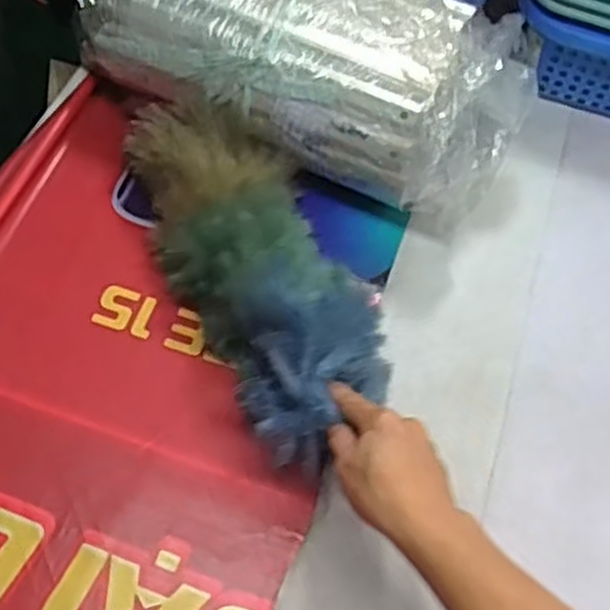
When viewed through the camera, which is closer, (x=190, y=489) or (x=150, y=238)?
(x=190, y=489)

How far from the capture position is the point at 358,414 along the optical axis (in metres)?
0.522

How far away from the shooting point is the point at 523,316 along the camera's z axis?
2.224ft

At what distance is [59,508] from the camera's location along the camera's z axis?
56.0 cm

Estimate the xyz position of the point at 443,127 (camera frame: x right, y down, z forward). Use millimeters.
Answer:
(107, -139, 624)

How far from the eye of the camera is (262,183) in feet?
2.165

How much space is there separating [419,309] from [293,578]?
249 mm

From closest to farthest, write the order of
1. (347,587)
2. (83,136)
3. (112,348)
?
(347,587) < (112,348) < (83,136)

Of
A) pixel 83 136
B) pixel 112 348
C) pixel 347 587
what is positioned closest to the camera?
pixel 347 587

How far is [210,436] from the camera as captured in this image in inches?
23.46

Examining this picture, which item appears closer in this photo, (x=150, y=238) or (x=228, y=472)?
(x=228, y=472)

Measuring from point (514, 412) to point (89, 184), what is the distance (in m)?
0.419

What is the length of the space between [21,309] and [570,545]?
47.2cm

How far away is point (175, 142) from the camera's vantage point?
666 mm

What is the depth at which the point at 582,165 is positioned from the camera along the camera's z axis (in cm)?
77.9

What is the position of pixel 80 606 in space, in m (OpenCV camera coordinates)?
(-0.156, 0.210, 0.530)

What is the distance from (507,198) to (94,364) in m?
0.404

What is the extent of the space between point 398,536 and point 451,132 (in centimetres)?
33.2

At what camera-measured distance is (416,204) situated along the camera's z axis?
676mm

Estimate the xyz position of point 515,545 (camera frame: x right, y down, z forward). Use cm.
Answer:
(15.5, 17.9, 59.6)

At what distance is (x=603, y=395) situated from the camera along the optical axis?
2.131 ft

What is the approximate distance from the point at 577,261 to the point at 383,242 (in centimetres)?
18.2
